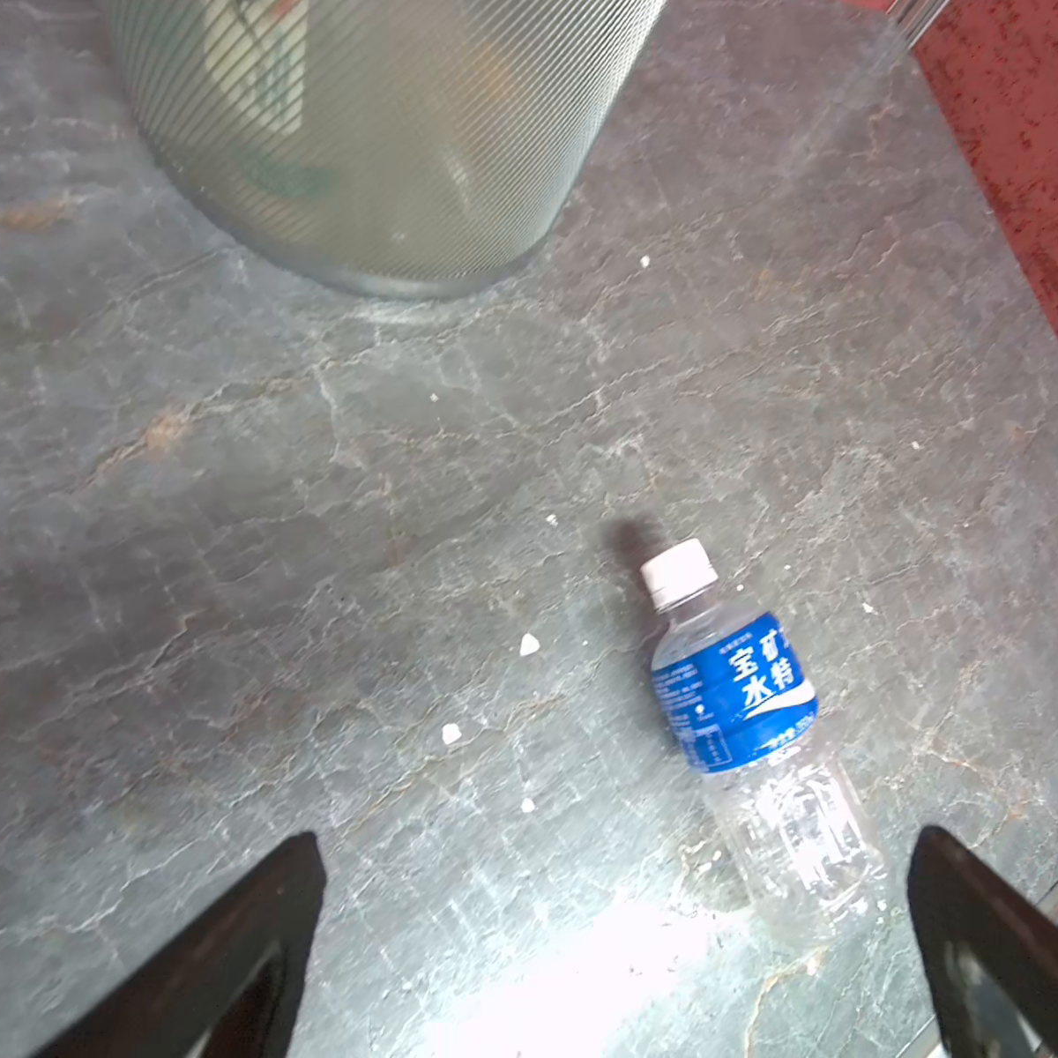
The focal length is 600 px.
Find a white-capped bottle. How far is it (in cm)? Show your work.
Position in the image: (730, 681)
Edges: (695, 769), (818, 711)
Span in pixels = sqrt((818 - 695)**2 + (769 - 711)**2) = 136 px
Physical span ~ 5.7 cm
Depth = focal length * physical span / span in pixels = 600 * 5.7 / 136 = 25.1 cm
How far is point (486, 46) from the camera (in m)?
0.19
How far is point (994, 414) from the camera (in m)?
0.49
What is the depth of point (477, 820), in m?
0.24
